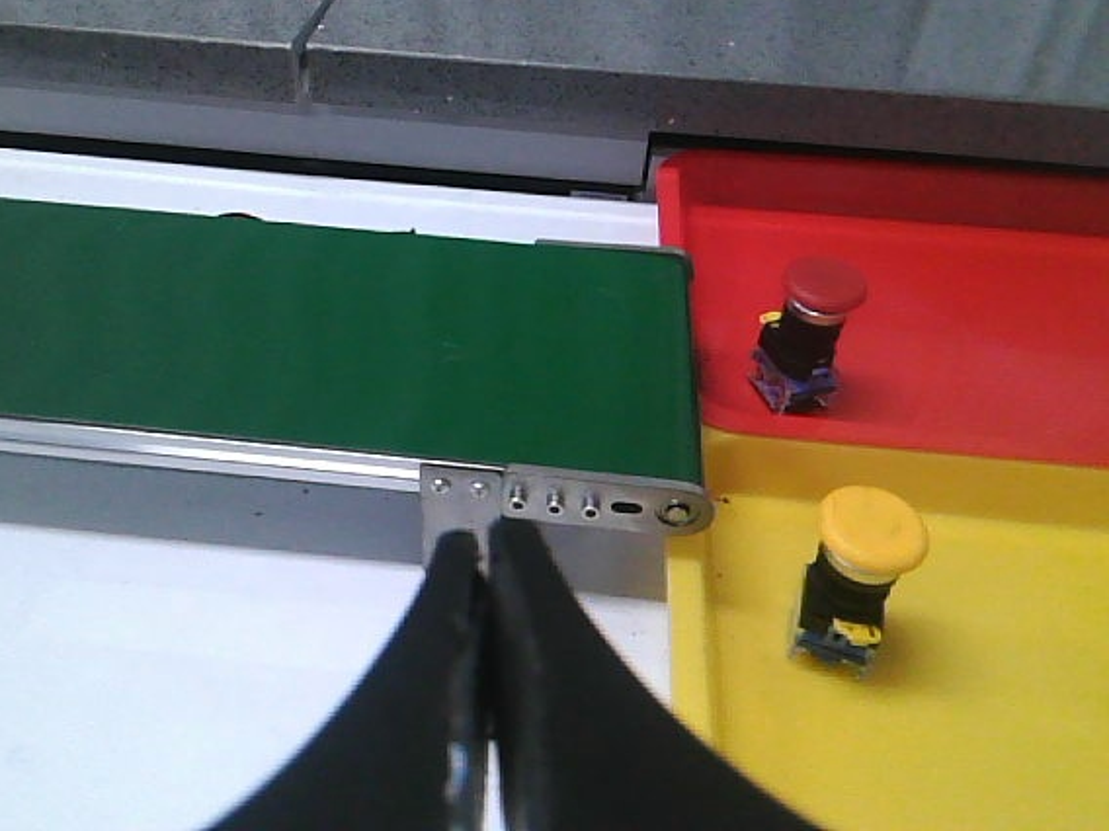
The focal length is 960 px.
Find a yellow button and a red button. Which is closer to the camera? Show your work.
Yellow button: at (871, 529), depth ≈ 34.3 cm
Red button: at (821, 283), depth ≈ 44.6 cm
Comparison: 34.3 < 44.6
Answer: yellow button
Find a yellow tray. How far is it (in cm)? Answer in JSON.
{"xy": [977, 722], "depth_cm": 36.7}
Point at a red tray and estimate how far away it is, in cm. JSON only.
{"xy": [973, 352], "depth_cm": 52.5}
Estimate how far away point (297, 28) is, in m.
0.613
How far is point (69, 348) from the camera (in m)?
0.420
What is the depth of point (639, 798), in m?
0.062
